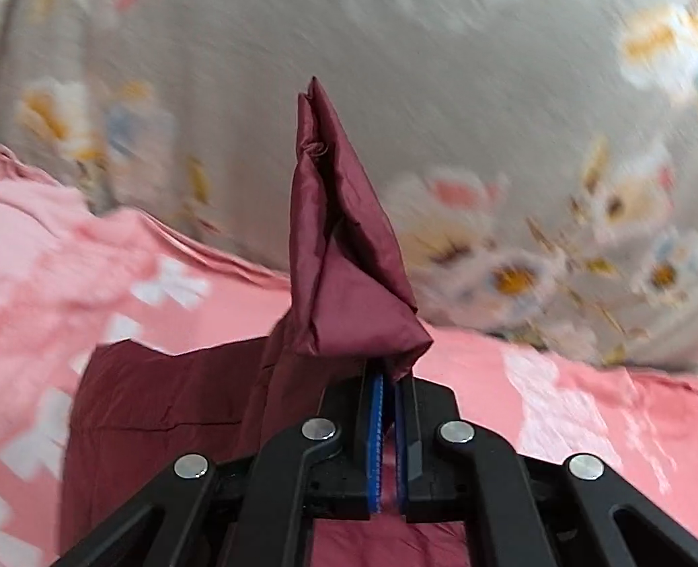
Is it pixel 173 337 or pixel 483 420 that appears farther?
pixel 483 420

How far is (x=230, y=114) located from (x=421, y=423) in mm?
445

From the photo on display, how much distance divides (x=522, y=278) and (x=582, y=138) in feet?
0.723

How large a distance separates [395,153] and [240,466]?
413 mm

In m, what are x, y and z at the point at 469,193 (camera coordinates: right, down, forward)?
(0.141, -0.105, 0.465)

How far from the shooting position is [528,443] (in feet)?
1.843

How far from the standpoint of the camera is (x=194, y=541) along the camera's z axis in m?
0.057

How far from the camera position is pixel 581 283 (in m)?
0.585

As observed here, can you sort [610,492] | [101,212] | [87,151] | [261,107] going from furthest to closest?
[101,212] → [87,151] → [261,107] → [610,492]

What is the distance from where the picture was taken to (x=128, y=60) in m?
0.409

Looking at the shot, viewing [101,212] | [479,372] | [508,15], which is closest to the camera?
[508,15]

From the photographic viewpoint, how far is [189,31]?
0.382 meters

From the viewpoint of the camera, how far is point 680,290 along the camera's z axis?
565 millimetres

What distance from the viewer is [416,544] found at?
0.370 m

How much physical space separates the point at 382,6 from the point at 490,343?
1.830 feet

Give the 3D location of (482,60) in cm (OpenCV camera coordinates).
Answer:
(13.5, -22.9, 36.7)

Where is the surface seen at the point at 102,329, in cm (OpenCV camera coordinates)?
(-32.8, 6.9, 48.0)

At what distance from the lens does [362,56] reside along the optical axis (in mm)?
380

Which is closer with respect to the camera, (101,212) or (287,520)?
(287,520)

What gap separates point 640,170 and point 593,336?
32.3 cm

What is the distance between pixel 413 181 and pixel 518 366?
42.2 centimetres

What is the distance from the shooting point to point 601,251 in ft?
1.771

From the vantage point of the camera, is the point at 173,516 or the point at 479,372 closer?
the point at 173,516
